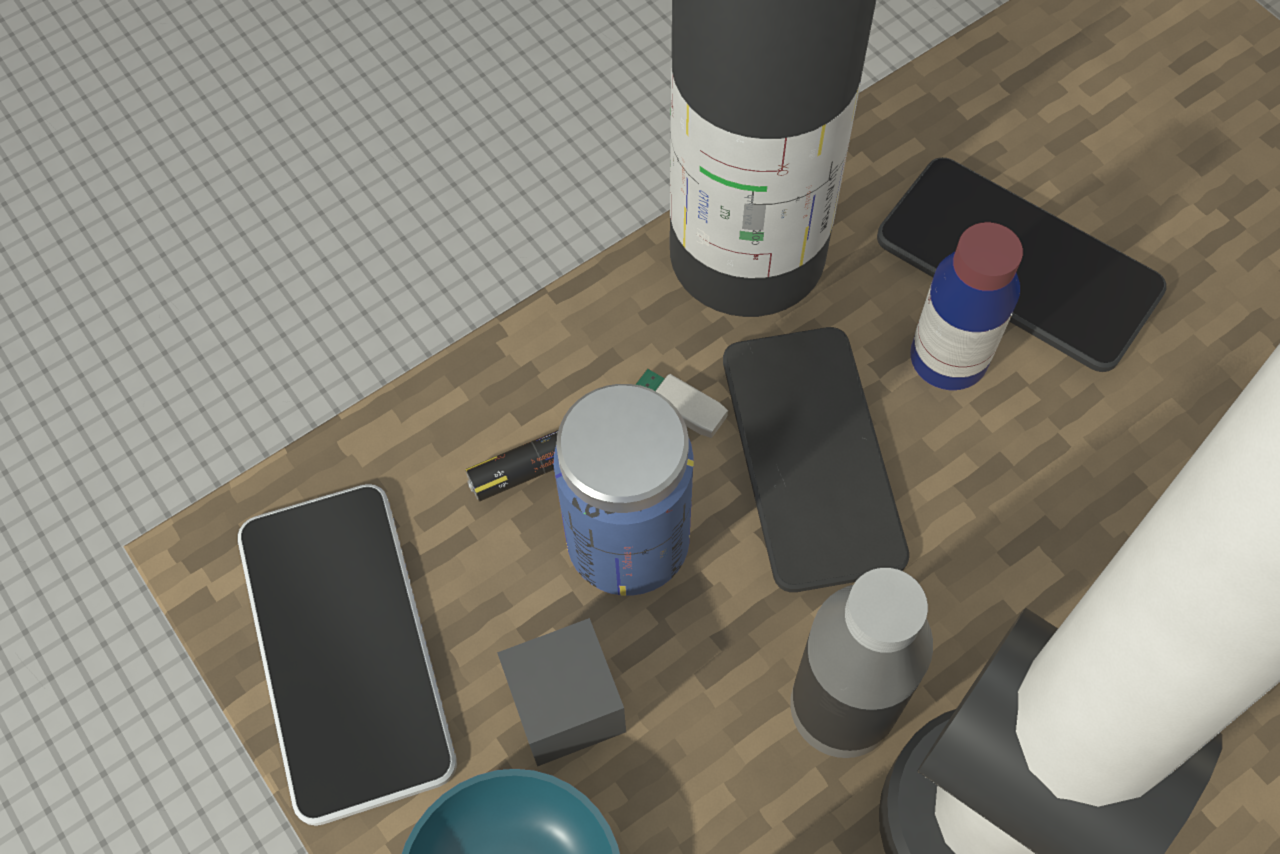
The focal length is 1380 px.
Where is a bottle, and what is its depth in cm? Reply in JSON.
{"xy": [968, 308], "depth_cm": 66.8}
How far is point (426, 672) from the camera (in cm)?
66.4
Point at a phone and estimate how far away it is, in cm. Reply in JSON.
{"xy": [1055, 269], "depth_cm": 75.9}
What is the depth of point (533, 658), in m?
0.628
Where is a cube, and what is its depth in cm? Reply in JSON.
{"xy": [563, 691], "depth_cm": 62.1}
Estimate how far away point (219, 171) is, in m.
1.946
